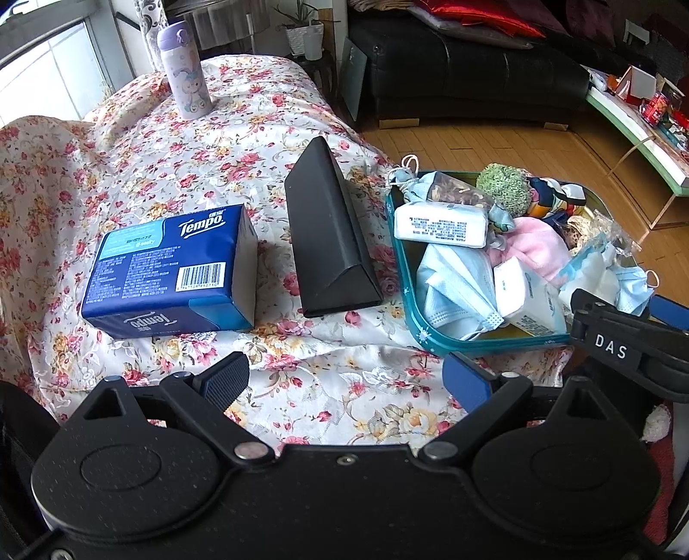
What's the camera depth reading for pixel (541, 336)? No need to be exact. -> Approx. 22 cm.
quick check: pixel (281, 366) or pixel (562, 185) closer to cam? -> Pixel (281, 366).
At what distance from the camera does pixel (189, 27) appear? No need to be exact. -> Approx. 34 cm.
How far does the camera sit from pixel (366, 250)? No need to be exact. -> Approx. 23 cm.
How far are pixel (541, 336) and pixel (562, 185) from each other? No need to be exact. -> Approx. 22 cm.
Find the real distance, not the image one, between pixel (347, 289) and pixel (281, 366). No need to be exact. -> Approx. 7 cm.
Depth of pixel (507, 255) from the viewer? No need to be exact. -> Approx. 25 cm.
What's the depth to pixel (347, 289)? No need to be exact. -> Approx. 23 cm.
